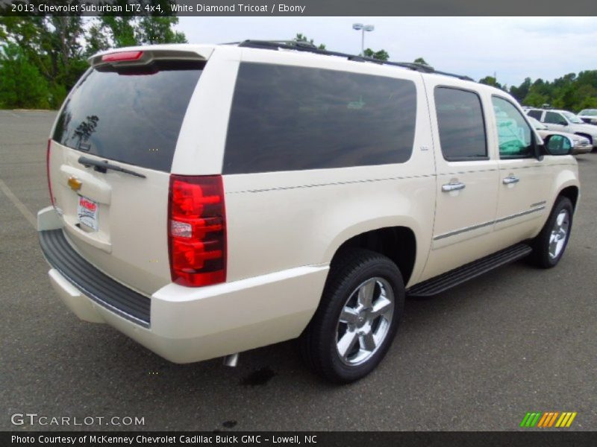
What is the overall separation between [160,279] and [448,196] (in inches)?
77.4

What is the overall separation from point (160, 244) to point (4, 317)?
2087 mm

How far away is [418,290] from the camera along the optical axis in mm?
3203

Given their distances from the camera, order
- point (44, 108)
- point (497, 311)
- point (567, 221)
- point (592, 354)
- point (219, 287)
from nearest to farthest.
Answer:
point (219, 287), point (592, 354), point (497, 311), point (567, 221), point (44, 108)

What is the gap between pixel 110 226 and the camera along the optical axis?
2242 millimetres

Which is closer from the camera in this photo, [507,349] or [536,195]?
[507,349]

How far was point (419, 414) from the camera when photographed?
2459 mm

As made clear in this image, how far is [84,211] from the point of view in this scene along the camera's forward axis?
7.98 feet

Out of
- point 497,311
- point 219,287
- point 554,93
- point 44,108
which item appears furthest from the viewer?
point 554,93

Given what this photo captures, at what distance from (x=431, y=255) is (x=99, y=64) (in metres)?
2.41

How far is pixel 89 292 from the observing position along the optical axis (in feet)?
7.86

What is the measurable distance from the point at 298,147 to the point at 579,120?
20.0 m

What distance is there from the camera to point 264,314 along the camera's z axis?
7.04 ft

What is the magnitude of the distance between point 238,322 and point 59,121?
1895 mm

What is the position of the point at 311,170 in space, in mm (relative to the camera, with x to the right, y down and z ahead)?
(65, -265, 2230)

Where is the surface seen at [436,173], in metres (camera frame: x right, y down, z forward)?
(0.90, -0.33, 2.92)

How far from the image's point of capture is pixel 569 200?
189 inches

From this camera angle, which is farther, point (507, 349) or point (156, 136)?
point (507, 349)

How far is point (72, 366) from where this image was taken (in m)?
2.76

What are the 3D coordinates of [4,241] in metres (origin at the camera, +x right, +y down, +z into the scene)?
(-3.20, 0.19, 4.88)

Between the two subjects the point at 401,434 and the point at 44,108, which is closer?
the point at 401,434

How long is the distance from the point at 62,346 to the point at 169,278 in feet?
4.92

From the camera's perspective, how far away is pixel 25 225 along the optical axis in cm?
546
